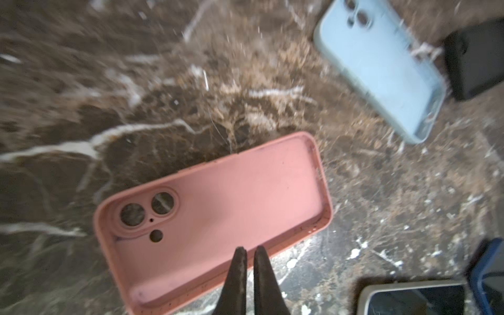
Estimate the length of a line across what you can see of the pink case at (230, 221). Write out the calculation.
Actual span ~ 15.8 cm
Edge pixels: (109, 265), (327, 188)
Span in the image = sqrt((327 - 109)**2 + (265 - 188)**2) = 231 px
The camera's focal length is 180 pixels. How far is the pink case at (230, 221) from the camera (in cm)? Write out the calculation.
Depth = focal length * actual span / span in the image = 180 * 15.8 / 231 = 12.3 cm
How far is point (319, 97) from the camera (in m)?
0.152
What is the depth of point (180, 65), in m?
0.120
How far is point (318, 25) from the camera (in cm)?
14.7
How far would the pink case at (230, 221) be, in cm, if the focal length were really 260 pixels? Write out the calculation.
Depth = focal length * actual span / span in the image = 260 * 15.8 / 231 = 17.8 cm
